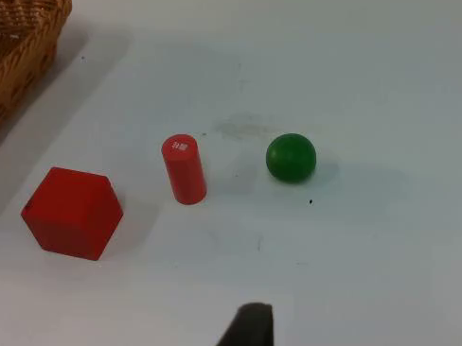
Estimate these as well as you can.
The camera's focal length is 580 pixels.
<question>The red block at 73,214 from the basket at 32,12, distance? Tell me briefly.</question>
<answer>29.0cm or so.</answer>
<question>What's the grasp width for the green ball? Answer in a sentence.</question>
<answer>I'd say 4.2cm.</answer>
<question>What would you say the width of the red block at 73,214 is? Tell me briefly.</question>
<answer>6.9cm, roughly.</answer>
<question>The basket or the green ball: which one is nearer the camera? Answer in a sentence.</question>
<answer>That's the green ball.</answer>
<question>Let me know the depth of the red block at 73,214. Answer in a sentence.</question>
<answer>It's roughly 42.1cm from the lens.</answer>
